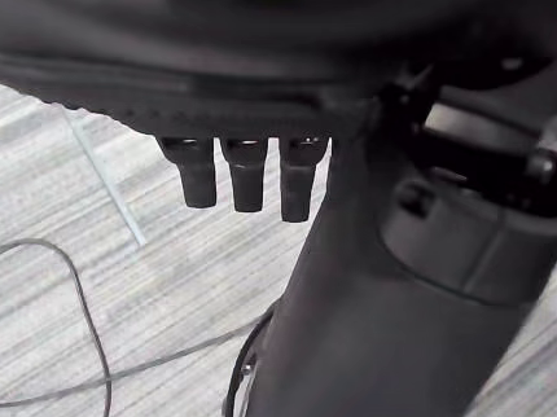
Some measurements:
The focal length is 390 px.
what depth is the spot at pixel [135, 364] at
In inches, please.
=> Around 23.6 in.
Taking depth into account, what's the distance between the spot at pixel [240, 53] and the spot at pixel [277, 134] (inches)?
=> Best guess: 1.1 in.
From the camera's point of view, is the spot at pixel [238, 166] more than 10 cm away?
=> yes
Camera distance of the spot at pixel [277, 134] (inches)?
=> The camera is 3.0 in from the spot at pixel [277, 134].
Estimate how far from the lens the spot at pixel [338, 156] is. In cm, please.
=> About 8.0 cm from the camera.
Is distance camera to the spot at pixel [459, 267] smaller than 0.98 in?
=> no
